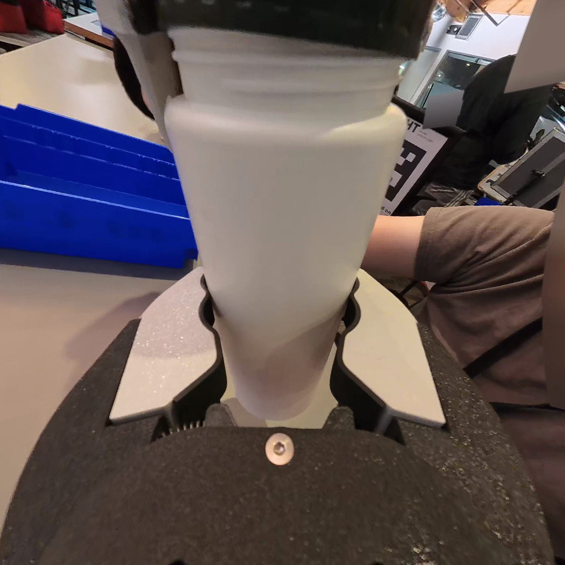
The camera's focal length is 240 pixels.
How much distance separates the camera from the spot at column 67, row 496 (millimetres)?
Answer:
About 45 mm.
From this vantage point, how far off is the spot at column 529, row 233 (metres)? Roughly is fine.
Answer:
About 0.30 m.
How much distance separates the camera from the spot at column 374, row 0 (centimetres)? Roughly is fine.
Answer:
About 4 cm.
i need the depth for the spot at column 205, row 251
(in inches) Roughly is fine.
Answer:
About 3 in.
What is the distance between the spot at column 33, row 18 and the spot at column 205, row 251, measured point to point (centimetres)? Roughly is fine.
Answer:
About 554 cm.
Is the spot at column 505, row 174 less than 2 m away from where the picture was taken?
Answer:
Yes.
